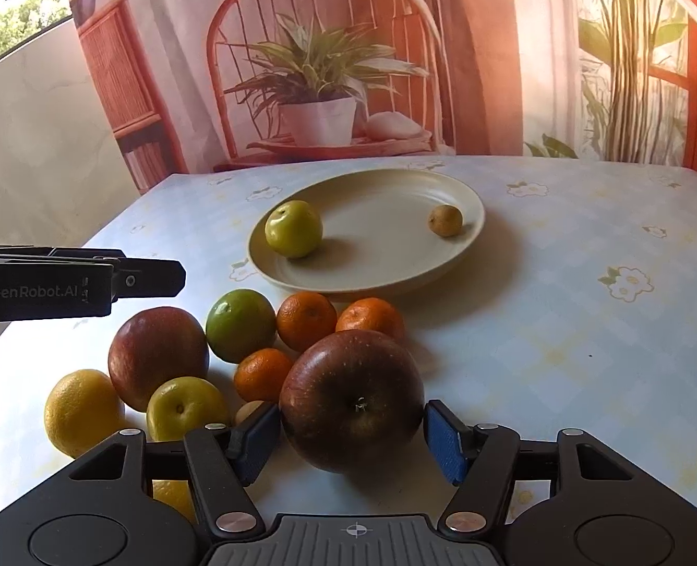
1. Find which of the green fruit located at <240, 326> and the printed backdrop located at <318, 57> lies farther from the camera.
the printed backdrop
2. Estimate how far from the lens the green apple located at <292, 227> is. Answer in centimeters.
approximately 30.3 cm
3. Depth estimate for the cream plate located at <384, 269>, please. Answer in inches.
approximately 11.4 in
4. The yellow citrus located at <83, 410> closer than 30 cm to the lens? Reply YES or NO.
YES
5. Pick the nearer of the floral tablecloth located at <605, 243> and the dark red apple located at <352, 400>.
the dark red apple
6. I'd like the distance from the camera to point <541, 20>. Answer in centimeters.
approximately 40.4 cm
